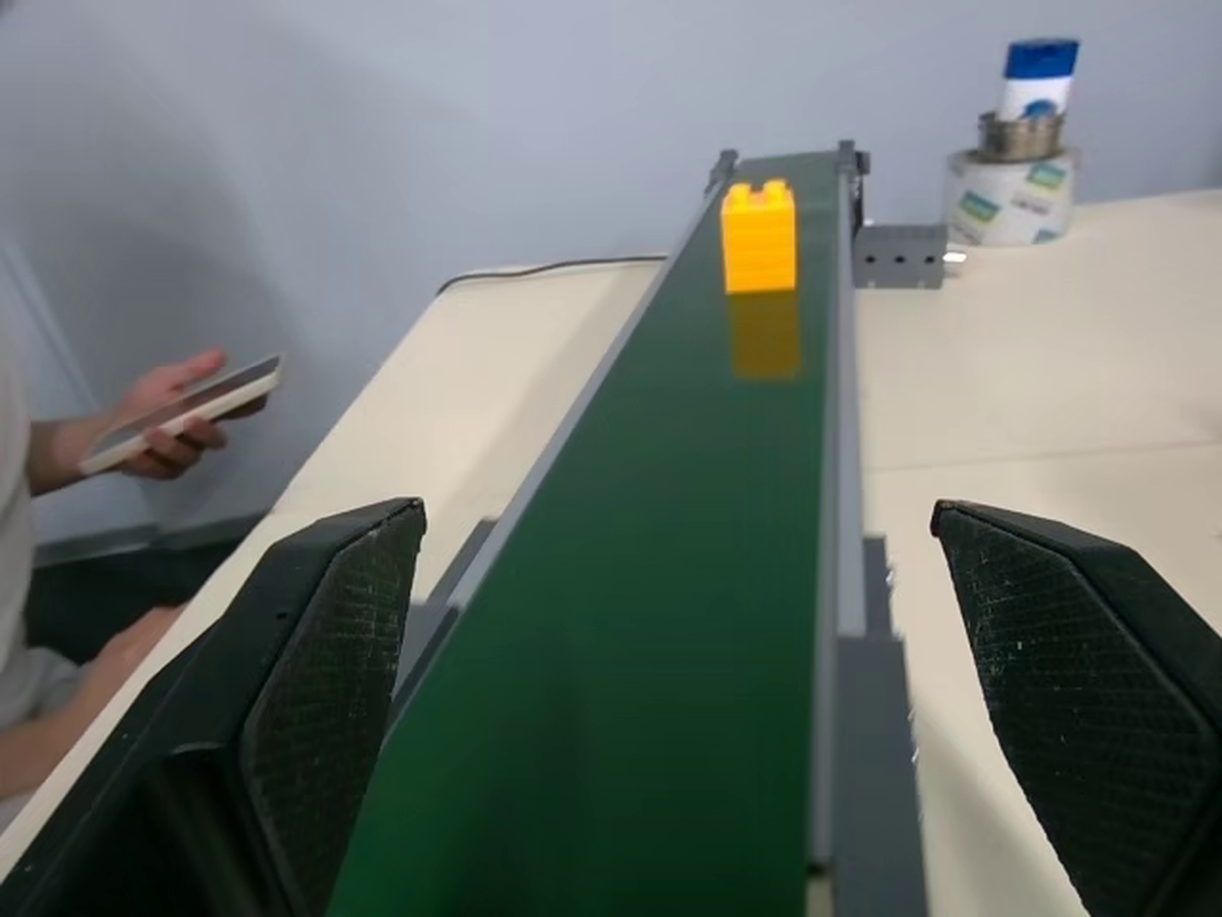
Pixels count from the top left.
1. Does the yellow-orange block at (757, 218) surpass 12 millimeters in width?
Yes
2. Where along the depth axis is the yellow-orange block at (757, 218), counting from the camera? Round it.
~32 centimeters
